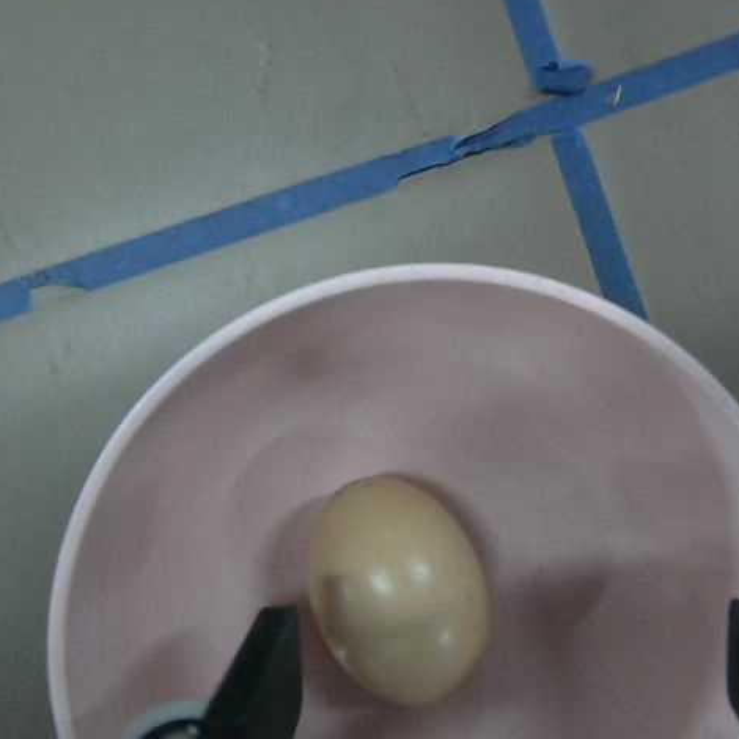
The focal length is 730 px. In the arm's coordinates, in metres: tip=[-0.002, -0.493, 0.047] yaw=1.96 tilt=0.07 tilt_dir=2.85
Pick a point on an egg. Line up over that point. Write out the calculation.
Egg: pixel (397, 580)
Where the gripper would land: (489, 562)
Error right in the picture ≈ -0.025 m
Error up in the picture ≈ 0.007 m (measured parallel to the ground, though from here the point appears below the landing spot)
Picture right, in the arm's axes = (cos(yaw), sin(yaw)) = (cos(1.96), sin(1.96)) = (-0.379, 0.925)
Picture up, in the arm's axes = (-sin(yaw), cos(yaw)) = (-0.925, -0.379)
Move = error right × picture right + error up × picture up = -0.025 × (-0.379, 0.925) + 0.007 × (-0.925, -0.379) = (0.003, -0.026) m
Target = tip + move = (-0.002, -0.493) + (0.003, -0.026) = (0.001, -0.519) m
Length of the move = √(0.003² + (-0.026)²) = 0.026 m
Already lined up (within 0.02 m)? 0.026 ≥ 0.02, so no
